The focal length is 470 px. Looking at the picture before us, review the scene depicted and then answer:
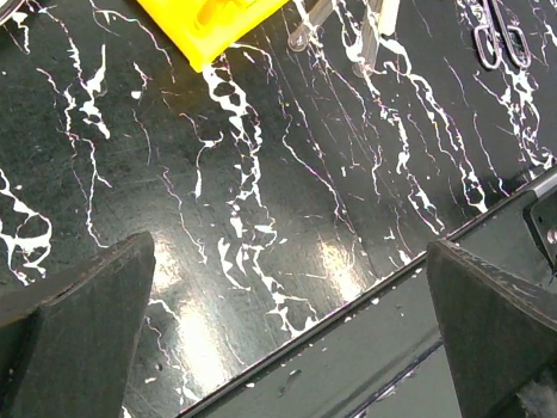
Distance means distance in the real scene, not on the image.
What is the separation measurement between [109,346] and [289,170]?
0.806 feet

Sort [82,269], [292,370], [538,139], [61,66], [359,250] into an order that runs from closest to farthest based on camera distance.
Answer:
1. [82,269]
2. [61,66]
3. [292,370]
4. [359,250]
5. [538,139]

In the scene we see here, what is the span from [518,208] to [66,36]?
409 mm

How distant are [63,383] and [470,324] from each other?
0.302 feet

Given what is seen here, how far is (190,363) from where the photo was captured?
0.297 meters

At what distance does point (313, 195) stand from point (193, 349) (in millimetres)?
138

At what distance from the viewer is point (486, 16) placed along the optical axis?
1.546 ft

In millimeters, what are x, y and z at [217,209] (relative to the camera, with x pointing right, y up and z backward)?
(-41, 0, -321)

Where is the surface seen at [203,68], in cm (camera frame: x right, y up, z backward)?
(-5.4, 10.1, -33.4)

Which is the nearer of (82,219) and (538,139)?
(82,219)

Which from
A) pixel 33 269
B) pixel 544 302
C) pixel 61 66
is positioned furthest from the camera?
pixel 61 66

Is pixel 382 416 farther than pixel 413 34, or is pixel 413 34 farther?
pixel 413 34

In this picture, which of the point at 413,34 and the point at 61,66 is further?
the point at 413,34

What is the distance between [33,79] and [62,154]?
0.050m

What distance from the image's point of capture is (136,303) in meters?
0.134

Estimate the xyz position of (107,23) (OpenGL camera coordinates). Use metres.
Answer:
(-0.115, 0.125, -0.311)

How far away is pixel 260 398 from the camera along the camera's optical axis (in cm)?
31.0

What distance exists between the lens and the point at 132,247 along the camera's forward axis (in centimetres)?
13.0

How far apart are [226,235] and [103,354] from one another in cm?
20.9

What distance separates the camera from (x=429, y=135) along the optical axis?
41.0cm

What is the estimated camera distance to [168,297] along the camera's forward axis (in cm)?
29.8

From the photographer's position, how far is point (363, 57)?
15.53 inches

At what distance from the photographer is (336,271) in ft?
1.146
